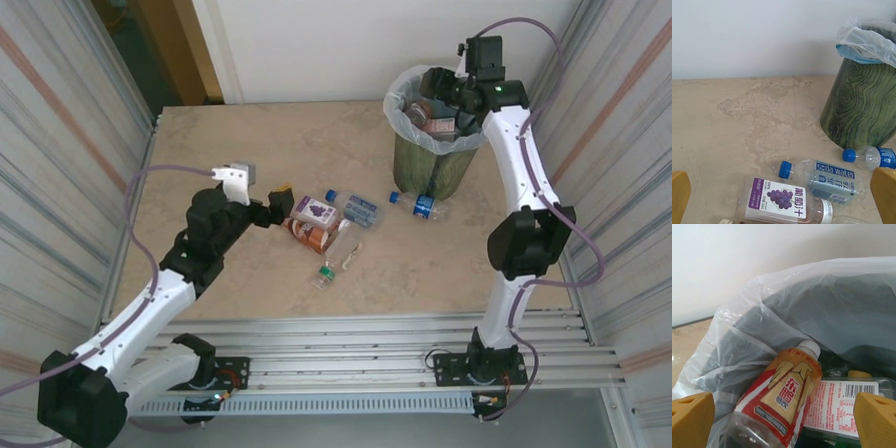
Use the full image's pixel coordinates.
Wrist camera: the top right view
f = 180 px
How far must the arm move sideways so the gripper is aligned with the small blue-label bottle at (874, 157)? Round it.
Right: 22 centimeters

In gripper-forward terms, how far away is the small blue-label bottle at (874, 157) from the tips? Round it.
25 centimeters

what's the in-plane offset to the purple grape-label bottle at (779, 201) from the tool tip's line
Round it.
Right: 0 centimeters, down: 19 centimeters

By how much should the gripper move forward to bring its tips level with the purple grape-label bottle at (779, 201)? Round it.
13 centimeters

